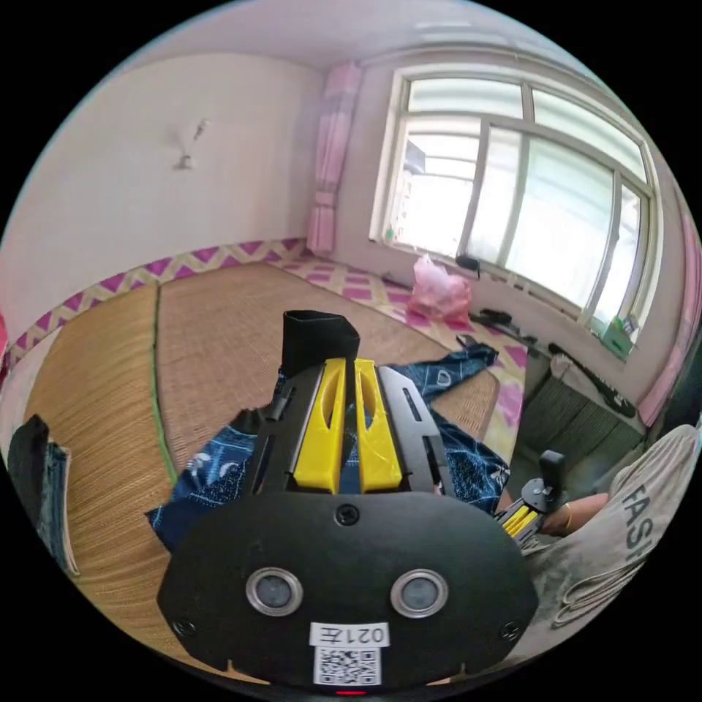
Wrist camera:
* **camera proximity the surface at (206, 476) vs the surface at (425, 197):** The surface at (206, 476)
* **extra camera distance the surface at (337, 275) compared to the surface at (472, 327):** 0.54 m
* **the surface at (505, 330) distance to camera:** 1.25 m
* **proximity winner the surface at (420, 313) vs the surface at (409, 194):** The surface at (420, 313)
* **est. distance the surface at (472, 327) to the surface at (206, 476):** 1.51 m
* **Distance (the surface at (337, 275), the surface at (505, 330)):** 1.47 m
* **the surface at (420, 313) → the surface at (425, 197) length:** 1.24 m
